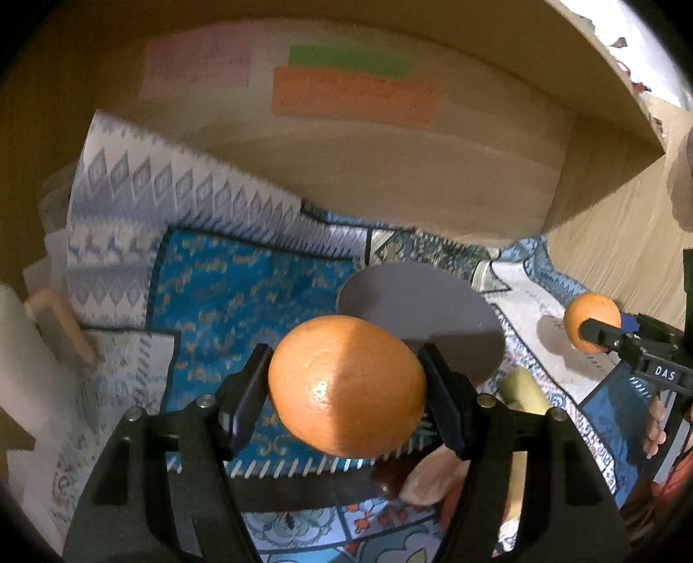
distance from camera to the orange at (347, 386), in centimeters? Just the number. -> 8.2
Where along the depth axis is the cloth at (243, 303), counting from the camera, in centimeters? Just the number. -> 26.5
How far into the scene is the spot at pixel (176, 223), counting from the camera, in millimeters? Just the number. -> 170
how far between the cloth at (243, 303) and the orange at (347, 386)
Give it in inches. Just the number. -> 8.4
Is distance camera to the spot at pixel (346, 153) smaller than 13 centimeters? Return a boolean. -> False
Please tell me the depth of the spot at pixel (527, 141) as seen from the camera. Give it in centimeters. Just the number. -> 32.7
